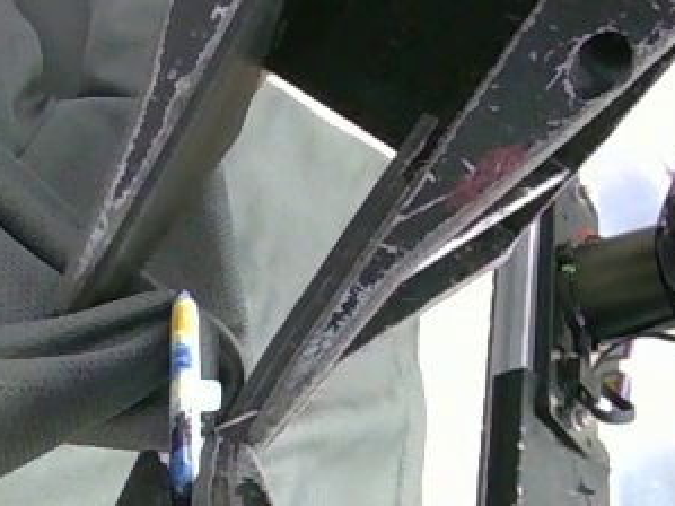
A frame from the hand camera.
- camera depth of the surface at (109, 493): 264 mm.
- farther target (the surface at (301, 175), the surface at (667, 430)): The surface at (667, 430).
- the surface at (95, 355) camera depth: 145 mm.
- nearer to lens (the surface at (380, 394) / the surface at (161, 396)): The surface at (161, 396).
